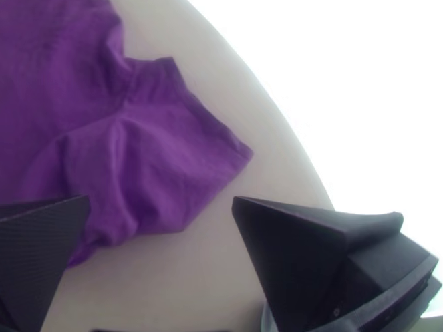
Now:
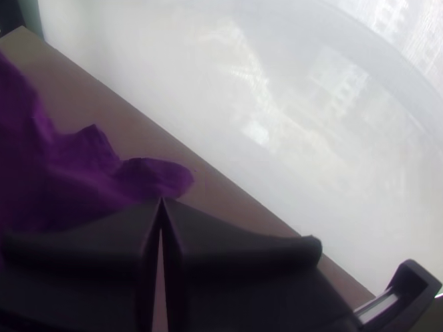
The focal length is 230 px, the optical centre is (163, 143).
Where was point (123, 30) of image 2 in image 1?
out of view
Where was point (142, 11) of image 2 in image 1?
out of view
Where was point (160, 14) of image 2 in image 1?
out of view
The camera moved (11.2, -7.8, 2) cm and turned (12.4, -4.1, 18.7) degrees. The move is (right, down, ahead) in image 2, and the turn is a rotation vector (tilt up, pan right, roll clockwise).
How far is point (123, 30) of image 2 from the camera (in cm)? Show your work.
Same point in image 1: out of view, so can't triangulate
Depth by eye ≈ 59.5 cm
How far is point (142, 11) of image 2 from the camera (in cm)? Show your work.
Same point in image 1: out of view, so can't triangulate
Depth by eye ≈ 50.2 cm
